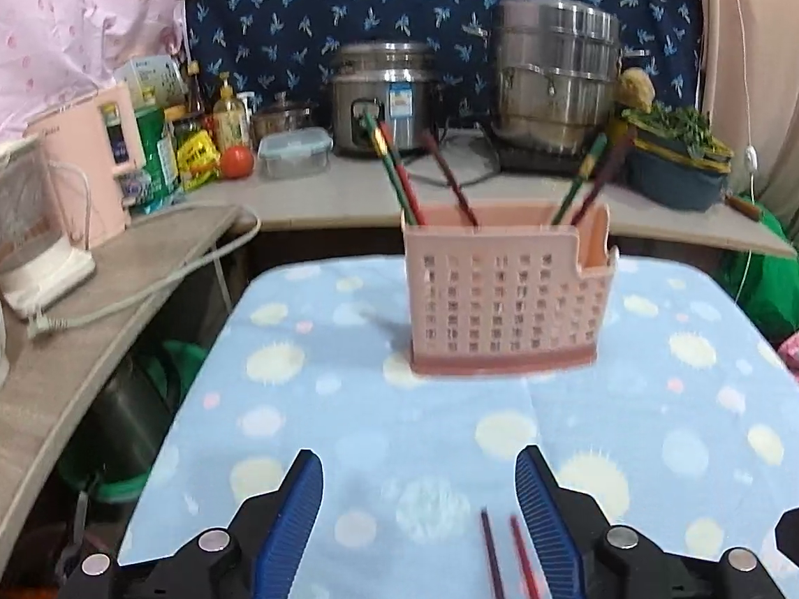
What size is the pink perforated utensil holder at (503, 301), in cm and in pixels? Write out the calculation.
Real size: about 15.9 cm
Edges: (510, 202), (510, 374)
Apparent size = 374 - 202 = 172 px
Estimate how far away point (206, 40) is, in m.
0.891
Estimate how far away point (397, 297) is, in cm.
51.2
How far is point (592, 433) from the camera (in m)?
0.336
